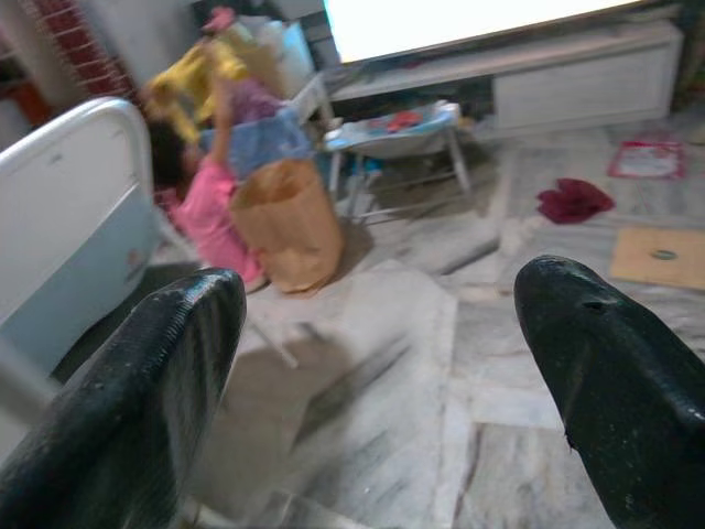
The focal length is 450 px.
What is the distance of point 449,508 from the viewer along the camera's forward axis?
79.2 cm

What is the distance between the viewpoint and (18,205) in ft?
1.642

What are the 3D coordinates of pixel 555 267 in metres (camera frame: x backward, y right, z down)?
(-0.094, 0.042, 0.001)

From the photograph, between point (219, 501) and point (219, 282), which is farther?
point (219, 501)

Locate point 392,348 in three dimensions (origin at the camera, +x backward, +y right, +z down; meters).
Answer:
(-1.089, 0.087, 0.206)

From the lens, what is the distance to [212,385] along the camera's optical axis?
83 millimetres

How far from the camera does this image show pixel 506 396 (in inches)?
36.16

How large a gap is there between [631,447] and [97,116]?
71.8 cm

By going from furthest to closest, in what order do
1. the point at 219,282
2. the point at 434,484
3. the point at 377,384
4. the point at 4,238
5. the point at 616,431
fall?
the point at 377,384 > the point at 434,484 > the point at 4,238 > the point at 219,282 > the point at 616,431

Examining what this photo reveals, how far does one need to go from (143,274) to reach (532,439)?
808 millimetres

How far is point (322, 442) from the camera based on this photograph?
37.16 inches

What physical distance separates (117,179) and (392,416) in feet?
2.266

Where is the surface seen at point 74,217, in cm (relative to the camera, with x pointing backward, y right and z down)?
(-61.8, -39.2, -6.4)

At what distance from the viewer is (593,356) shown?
71mm

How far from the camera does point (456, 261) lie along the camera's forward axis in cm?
126.8

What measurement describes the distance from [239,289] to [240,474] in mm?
966

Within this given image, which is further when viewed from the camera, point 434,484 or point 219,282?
point 434,484

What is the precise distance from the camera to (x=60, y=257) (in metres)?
0.605

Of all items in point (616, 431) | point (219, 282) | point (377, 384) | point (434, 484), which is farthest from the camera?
point (377, 384)

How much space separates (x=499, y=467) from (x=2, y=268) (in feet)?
2.694

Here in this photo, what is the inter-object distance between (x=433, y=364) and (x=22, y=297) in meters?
0.777

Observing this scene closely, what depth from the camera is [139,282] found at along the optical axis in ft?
2.809

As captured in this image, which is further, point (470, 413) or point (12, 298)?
point (470, 413)
